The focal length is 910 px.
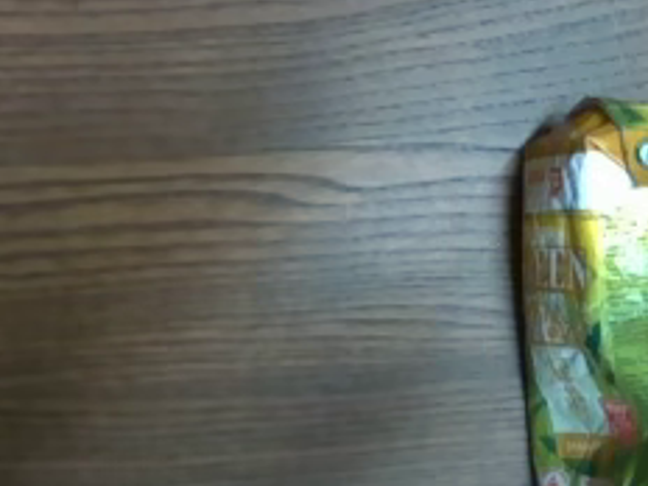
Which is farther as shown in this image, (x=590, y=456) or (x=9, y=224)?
(x=9, y=224)

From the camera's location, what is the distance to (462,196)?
299 mm

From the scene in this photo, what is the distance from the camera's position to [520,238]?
0.299 meters

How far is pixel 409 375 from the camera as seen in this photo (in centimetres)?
30.0

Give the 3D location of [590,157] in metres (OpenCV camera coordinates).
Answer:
(0.075, -0.024, 0.249)

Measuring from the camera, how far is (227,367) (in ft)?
0.985

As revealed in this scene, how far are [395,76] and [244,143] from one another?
53 mm

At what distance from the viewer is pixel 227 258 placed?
0.299 m

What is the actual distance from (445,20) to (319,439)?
14.3cm

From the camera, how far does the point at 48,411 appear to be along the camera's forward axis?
30.1cm

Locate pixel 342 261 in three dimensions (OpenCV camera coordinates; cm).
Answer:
(0.7, 0.6, 29.9)

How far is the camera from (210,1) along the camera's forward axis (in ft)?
0.976

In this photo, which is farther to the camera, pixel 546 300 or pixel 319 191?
pixel 319 191

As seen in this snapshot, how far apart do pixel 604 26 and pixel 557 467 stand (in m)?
0.146

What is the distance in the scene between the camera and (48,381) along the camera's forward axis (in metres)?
0.301

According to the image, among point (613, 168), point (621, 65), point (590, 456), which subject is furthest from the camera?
point (621, 65)

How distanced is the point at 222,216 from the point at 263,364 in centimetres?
5.0

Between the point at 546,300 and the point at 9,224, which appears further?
the point at 9,224

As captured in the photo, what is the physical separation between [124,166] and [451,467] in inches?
5.70

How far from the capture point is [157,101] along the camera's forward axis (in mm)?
298

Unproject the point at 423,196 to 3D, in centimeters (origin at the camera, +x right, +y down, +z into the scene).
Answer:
(3.3, -1.5, 29.9)

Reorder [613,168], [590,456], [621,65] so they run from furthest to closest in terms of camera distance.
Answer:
[621,65] → [590,456] → [613,168]
